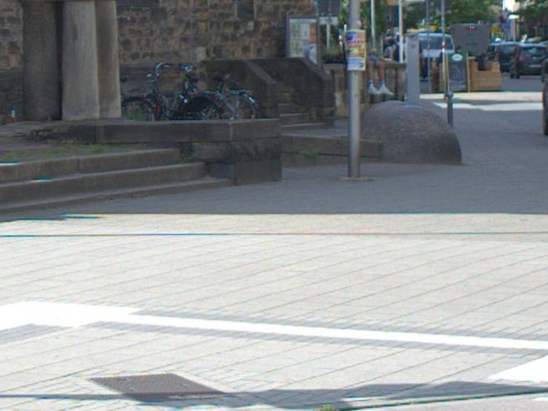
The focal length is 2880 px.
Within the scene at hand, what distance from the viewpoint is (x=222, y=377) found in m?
15.1

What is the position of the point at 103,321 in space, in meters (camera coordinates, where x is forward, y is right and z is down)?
(17.41, -1.03, 0.70)

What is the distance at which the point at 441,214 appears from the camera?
82.1 ft

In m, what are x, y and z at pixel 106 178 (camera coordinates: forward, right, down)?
(27.31, -1.59, -0.26)

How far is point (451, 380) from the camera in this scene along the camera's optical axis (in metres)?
15.2

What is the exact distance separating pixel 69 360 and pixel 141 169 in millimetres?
12241

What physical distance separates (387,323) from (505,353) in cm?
133

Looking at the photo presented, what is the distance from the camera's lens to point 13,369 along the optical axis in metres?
15.4

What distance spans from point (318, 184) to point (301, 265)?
27.2ft

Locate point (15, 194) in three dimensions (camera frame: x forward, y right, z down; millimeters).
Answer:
(25283, -2278, -98)

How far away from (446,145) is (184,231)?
1288 cm

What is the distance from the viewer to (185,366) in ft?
51.2

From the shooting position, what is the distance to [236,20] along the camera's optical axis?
160ft

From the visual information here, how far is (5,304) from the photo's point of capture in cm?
1823

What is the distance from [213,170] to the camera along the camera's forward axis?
2941cm

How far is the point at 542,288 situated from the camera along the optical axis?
752 inches

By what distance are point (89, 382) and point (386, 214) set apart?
10.1m
